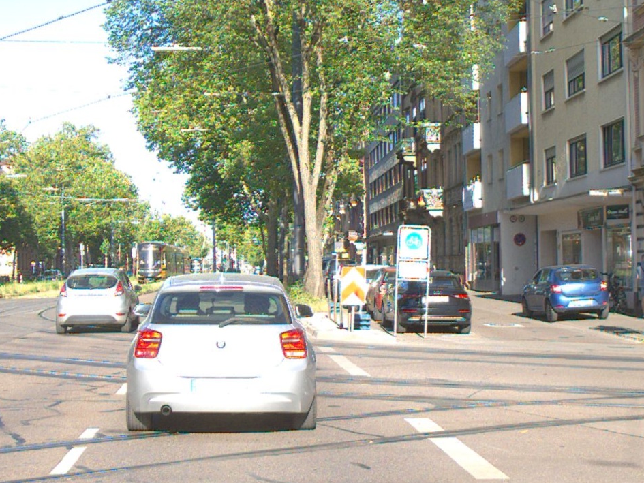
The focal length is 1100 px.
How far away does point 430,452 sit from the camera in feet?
29.5

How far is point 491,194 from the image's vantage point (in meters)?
52.6

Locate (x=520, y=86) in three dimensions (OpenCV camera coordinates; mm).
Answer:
(8732, -6494, 48842)

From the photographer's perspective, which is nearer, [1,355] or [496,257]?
[1,355]

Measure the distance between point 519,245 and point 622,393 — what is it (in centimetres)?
3847

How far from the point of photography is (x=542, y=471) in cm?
817

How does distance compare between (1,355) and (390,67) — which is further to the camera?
(390,67)

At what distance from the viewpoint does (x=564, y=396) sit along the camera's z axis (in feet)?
42.0

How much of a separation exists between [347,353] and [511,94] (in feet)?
104

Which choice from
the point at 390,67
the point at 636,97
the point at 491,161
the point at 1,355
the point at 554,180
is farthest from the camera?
the point at 491,161

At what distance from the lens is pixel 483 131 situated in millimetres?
54167

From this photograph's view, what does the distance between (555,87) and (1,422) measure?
33.9 metres

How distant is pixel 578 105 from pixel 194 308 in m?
31.3

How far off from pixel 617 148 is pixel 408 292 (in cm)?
1383

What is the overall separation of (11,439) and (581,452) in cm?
489

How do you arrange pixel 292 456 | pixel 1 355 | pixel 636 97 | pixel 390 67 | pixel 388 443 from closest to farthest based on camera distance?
pixel 292 456 → pixel 388 443 → pixel 1 355 → pixel 636 97 → pixel 390 67

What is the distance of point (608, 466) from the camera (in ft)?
27.6

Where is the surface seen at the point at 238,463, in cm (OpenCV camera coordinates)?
(-64, 163, 844)

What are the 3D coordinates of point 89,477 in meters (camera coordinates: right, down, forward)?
(-1.66, 1.60, 7.77)

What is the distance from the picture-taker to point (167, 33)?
36.5 m

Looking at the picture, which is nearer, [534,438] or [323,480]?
[323,480]

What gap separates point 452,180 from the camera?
203ft

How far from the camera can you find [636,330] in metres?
26.8
